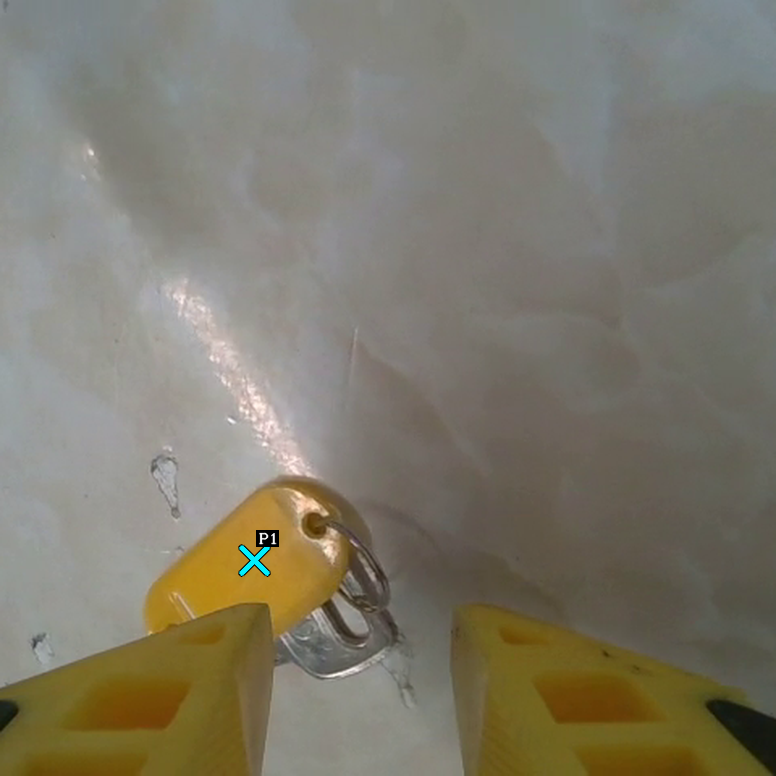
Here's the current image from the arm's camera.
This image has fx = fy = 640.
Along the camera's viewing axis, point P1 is 10.8 centimeters out.
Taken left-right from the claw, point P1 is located 1.8 centimeters left.
